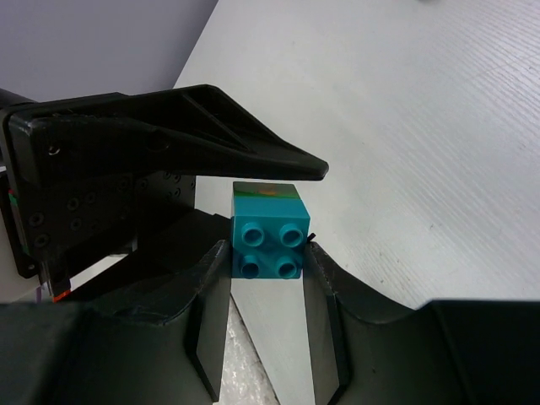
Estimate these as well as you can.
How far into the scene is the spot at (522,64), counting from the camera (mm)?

249

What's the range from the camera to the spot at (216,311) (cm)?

10.1

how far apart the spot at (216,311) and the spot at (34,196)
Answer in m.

0.081

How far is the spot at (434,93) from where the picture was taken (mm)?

293

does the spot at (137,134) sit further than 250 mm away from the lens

no

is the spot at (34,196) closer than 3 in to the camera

no

